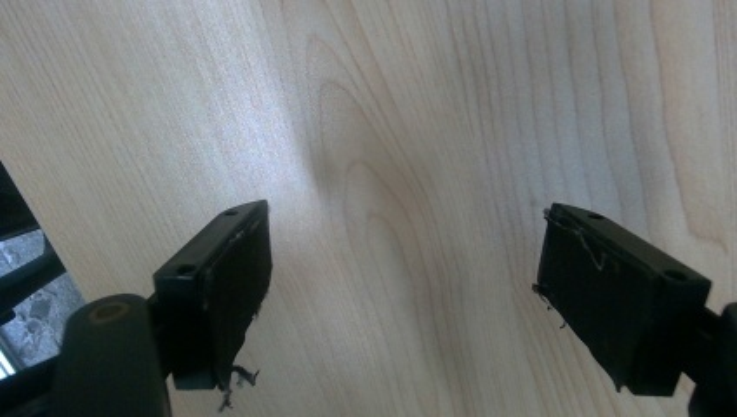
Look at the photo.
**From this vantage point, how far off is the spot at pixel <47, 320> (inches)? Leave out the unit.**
33.2

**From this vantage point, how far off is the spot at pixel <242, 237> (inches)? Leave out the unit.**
3.3

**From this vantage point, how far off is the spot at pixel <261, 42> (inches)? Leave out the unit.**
5.1

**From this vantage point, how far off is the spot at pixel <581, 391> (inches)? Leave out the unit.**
6.8

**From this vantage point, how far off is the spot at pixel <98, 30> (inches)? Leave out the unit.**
5.1

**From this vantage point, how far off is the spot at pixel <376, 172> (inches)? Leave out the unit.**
5.6

